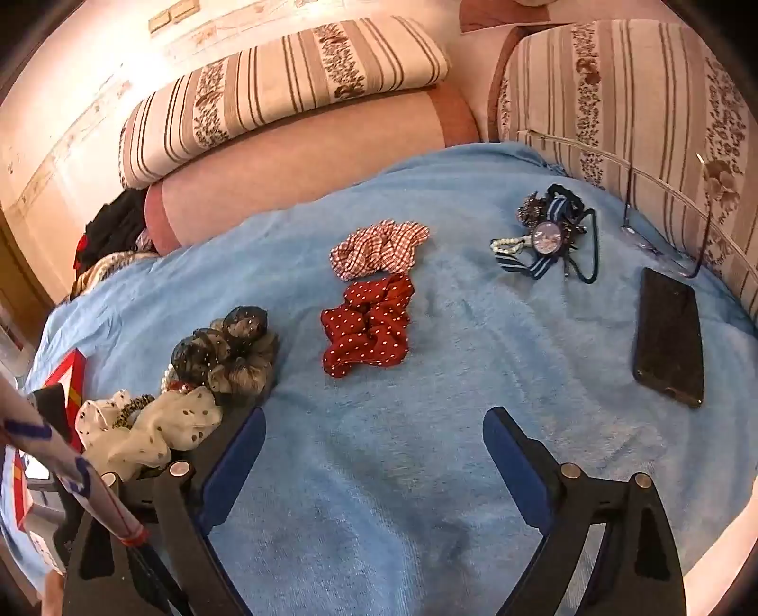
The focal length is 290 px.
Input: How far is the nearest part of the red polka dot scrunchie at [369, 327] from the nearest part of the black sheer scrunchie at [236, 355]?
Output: 1.8in
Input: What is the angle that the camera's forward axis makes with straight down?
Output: 47°
